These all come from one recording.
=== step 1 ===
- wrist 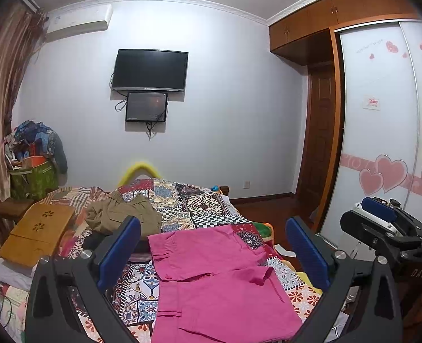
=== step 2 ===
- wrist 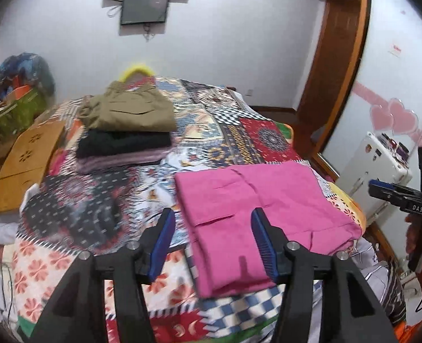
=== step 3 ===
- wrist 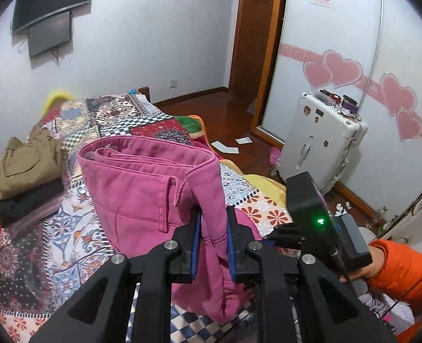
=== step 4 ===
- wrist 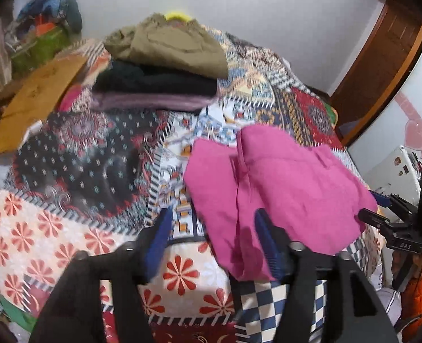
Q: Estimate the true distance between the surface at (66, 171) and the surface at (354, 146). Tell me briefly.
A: They're about 173 cm apart.
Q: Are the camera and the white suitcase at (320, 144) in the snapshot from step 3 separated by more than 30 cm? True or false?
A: true
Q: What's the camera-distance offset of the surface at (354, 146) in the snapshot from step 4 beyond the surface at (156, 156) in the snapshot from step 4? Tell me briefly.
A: I'd say 86 cm.
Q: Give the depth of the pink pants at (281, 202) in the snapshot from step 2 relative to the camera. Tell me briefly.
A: 26 cm or so.
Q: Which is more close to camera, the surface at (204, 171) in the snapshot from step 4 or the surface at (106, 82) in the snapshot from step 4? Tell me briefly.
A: Should be the surface at (204, 171) in the snapshot from step 4.
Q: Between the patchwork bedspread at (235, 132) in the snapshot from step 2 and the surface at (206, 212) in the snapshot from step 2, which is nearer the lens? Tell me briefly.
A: It looks like the surface at (206, 212) in the snapshot from step 2 is nearer.
